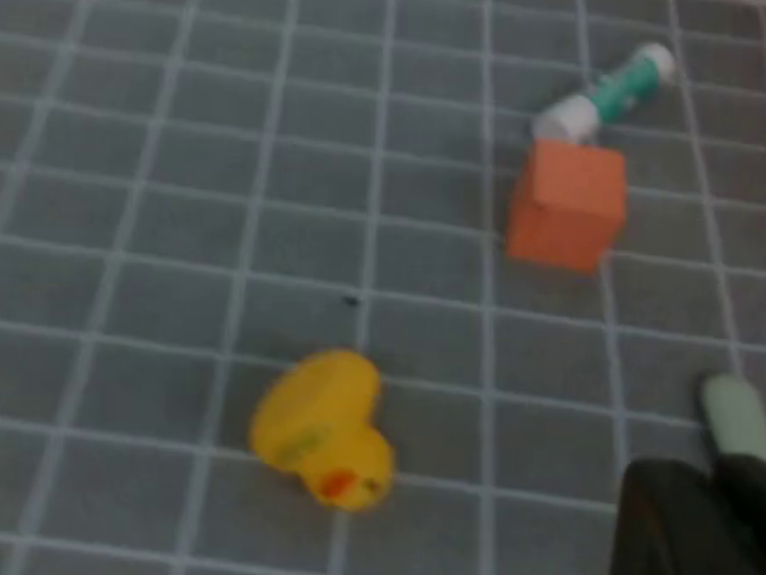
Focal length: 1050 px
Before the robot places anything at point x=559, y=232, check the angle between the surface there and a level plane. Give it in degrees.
87

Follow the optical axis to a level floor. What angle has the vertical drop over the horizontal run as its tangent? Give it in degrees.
49

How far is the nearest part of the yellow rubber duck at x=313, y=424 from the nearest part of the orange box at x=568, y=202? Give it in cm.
11

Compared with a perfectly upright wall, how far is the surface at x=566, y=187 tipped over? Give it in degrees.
86

